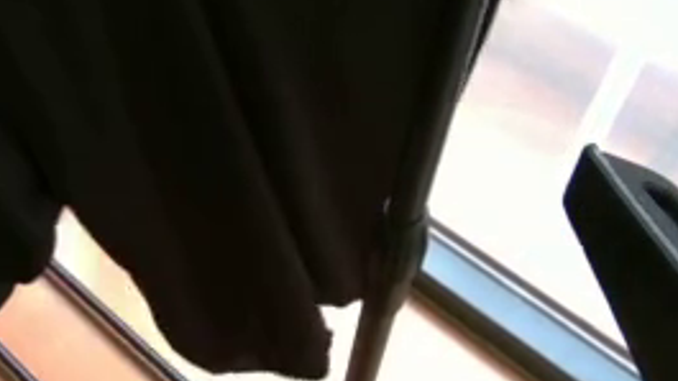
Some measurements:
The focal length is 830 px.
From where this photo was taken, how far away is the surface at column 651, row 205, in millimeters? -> 135 millimeters
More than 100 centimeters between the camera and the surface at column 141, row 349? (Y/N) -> Y
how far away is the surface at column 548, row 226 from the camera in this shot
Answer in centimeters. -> 140.8 centimeters
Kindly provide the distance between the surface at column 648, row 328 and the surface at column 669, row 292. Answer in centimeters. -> 0.9 centimeters
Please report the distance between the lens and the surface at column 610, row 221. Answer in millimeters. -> 140 millimeters
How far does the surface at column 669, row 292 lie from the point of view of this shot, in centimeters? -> 12.4 centimeters
